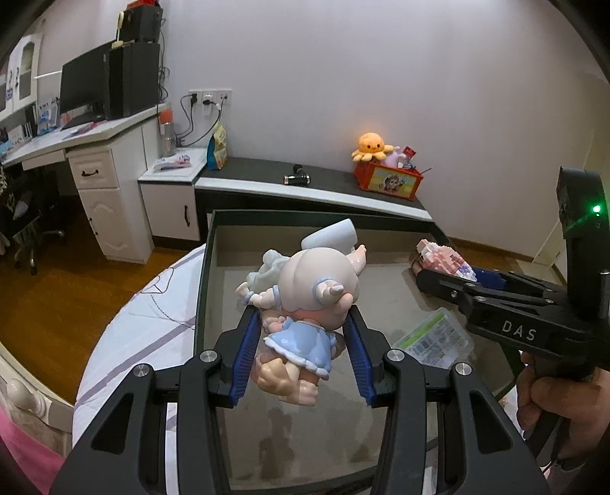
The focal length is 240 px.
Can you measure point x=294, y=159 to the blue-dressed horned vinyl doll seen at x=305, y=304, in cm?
126.9 centimeters

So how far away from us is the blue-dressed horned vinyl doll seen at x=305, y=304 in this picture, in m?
0.099 meters

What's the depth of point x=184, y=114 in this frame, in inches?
39.7 inches

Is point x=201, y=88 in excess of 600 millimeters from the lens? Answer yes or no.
yes

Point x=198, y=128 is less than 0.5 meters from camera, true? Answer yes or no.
no

